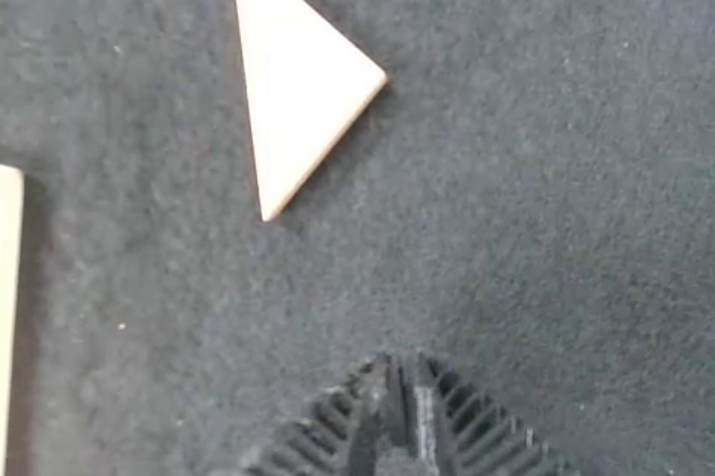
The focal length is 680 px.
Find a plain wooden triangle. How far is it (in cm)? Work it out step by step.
Pixel: (295, 74)
Endpoints: (246, 80), (376, 64)
Size in pixels = √((376 − 246)² + (80 − 64)²) = 131 px
Real size ≈ 2.3 cm
Depth = focal length × real size ÷ size in pixels = 680 × 2.3 ÷ 131 = 11.9 cm
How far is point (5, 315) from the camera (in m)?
0.132
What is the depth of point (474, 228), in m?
0.134
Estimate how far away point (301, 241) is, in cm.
13.3
